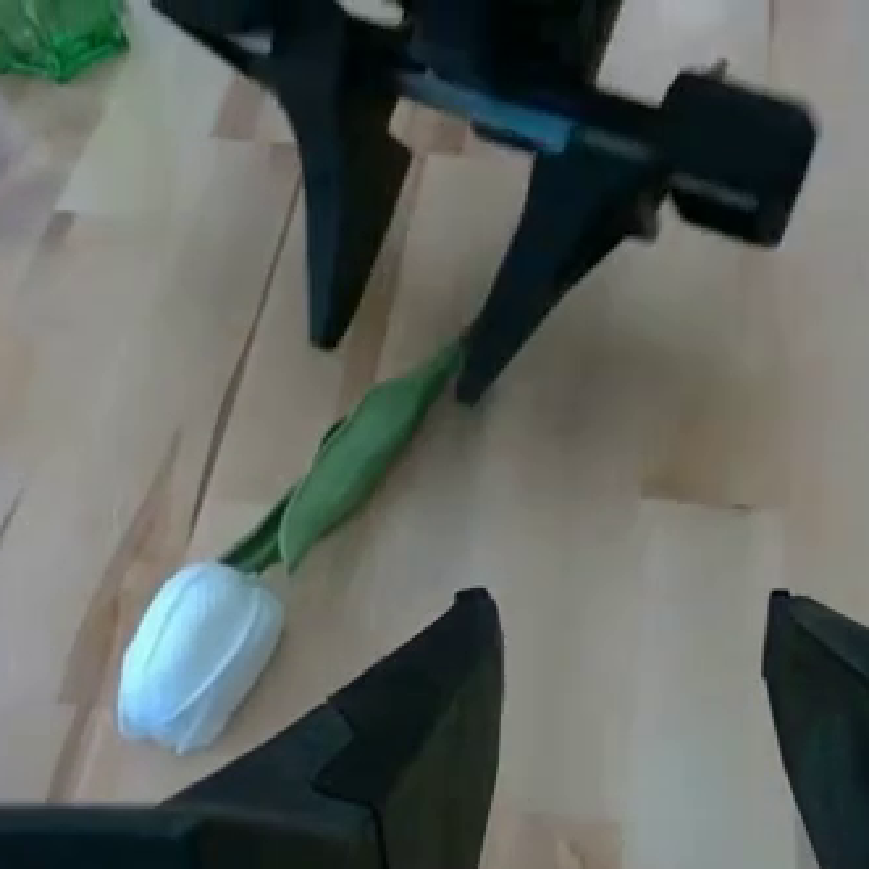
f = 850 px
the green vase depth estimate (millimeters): 333
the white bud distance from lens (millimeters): 208
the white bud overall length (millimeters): 44
